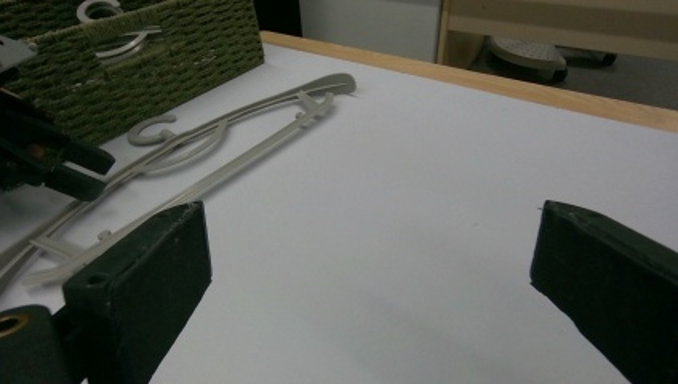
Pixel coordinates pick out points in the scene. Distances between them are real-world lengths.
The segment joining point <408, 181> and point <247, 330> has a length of 187 mm.
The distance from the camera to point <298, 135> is 393 mm.
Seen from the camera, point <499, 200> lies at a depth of 296 mm.
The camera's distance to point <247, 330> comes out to 228 mm.
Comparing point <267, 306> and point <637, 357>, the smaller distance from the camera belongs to point <637, 357>.
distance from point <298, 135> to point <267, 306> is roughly 211 mm
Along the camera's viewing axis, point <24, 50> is 313 mm out.
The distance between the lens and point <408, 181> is 322 mm.
